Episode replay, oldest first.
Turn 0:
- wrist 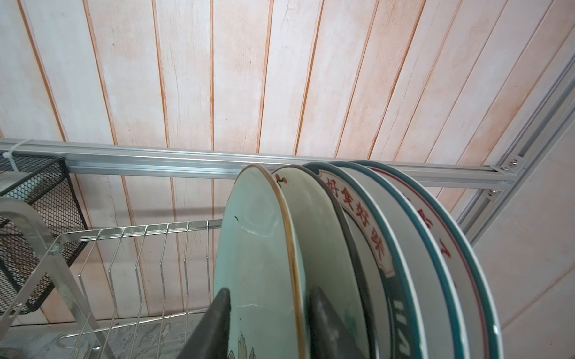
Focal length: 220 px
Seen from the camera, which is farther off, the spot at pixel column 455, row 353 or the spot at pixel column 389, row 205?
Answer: the spot at pixel column 389, row 205
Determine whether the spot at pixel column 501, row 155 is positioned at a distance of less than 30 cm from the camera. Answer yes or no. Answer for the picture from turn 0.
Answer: no
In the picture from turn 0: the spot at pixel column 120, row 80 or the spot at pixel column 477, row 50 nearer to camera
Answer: the spot at pixel column 120, row 80
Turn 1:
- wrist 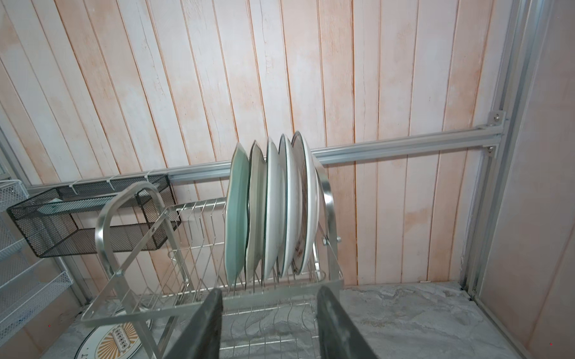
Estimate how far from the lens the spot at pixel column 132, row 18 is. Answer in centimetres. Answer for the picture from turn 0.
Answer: 24.4 cm
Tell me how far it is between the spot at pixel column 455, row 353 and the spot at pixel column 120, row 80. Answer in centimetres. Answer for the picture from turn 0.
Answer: 39.3 cm
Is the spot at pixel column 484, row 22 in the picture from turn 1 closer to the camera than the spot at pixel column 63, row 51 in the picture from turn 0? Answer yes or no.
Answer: no
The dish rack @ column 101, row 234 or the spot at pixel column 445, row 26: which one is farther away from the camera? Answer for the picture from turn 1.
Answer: the spot at pixel column 445, row 26
